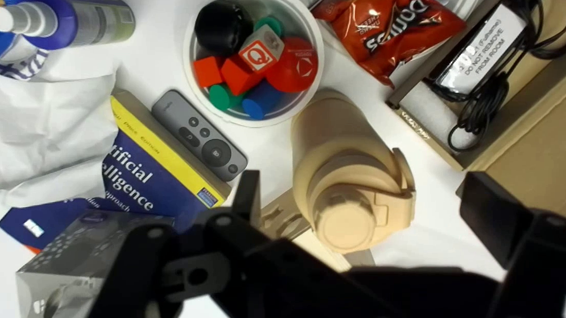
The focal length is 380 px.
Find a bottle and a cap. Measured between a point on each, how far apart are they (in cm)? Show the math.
Bottle: pixel (63, 20), depth ~ 32.1 cm
Cap: pixel (29, 18), depth ~ 29.3 cm
Difference across the image ~ 1.2 cm
Depth difference = 32.1 - 29.3 = 2.8 cm
Total distance = sqrt(difference across the image**2 + depth difference**2) = sqrt(1.2**2 + 2.8**2) = 3.0 cm
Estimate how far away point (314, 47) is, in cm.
41.4
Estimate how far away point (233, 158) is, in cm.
50.4
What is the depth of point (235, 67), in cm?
39.0
